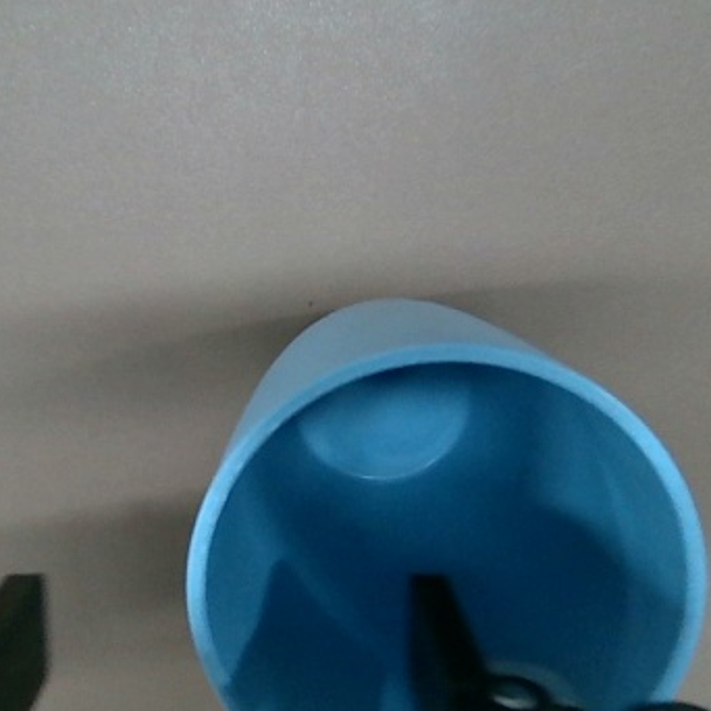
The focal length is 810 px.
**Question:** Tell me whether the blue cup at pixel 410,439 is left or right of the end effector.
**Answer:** right

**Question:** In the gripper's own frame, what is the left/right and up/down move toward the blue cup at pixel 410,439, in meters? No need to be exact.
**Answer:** right by 0.05 m, up by 0.02 m

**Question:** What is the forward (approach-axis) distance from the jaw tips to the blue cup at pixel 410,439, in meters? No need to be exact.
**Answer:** about 0.05 m

